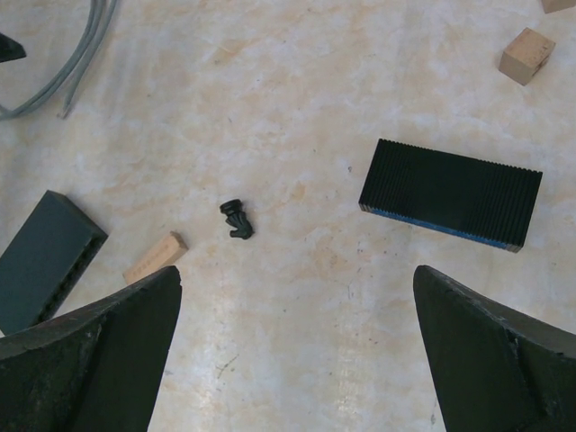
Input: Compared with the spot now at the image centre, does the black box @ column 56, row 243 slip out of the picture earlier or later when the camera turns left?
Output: Later
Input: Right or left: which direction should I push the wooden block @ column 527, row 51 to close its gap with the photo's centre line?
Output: Left
